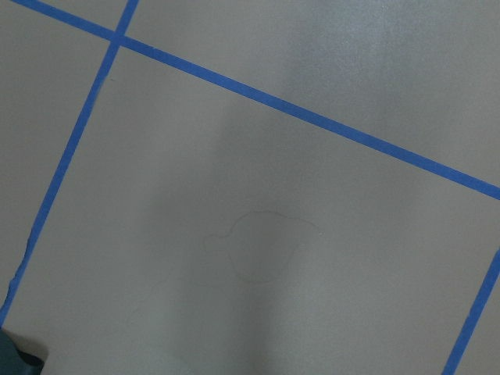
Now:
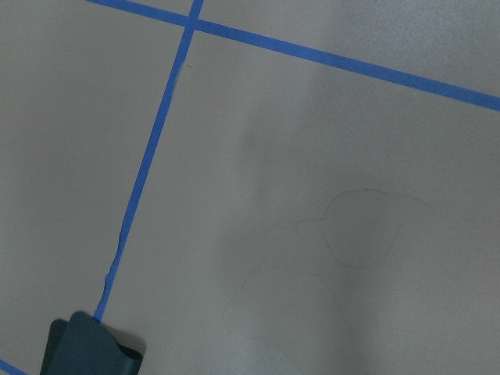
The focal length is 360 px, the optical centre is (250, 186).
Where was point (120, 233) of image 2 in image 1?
[29, 239]
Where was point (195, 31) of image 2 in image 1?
[121, 47]
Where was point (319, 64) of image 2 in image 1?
[235, 93]
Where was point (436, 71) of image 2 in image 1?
[334, 112]
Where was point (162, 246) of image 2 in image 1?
[72, 254]
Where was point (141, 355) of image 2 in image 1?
[43, 361]
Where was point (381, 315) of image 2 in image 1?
[274, 326]
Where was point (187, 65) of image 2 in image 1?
[110, 78]
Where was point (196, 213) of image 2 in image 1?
[108, 223]
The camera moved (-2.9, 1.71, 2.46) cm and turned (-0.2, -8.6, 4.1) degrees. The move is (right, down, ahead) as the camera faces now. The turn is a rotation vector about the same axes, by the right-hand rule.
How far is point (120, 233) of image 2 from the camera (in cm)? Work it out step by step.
Same point in image 1: (29, 239)
Lens distortion: small
Corrected for the turn = (29, 239) rotated by (0.2, 8.6, -4.1) degrees = (101, 247)
Parallax in x = 101 - 120 = -19 px
Pixels from centre = 101 - 250 = -149 px
Depth = (focal length * move right - pixels from centre * move ahead) / parallax = (360 * (-2.9) - (-149) * 2.46) / (-19) = (-1044 - (-366.54)) / (-19) = -677.46 / (-19) = 35.7 cm
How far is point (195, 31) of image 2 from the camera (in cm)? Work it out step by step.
Same point in image 1: (121, 47)
Lens distortion: small
Corrected for the turn = (121, 47) rotated by (0.2, 8.6, -4.1) degrees = (170, 59)
Parallax in y = 59 - 31 = 28 px
Pixels from centre = 59 - 186 = -127 px
Depth = (focal length * move down - pixels from centre * move ahead) / parallax = (360 * 1.71 - (-127) * 2.46) / 28 = (615.6 - (-312.42)) / 28 = 928.02 / 28 = 33.1 cm
